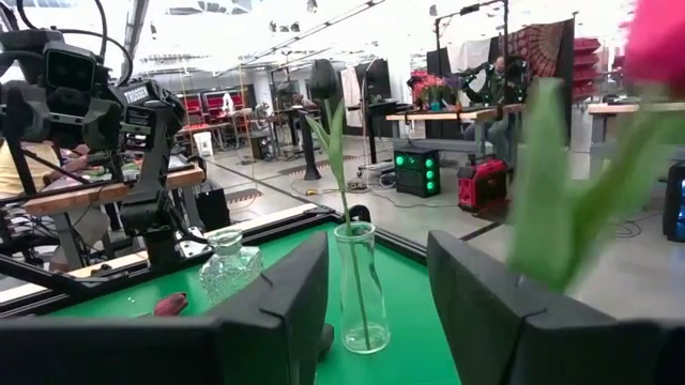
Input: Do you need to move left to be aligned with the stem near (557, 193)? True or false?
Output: False.
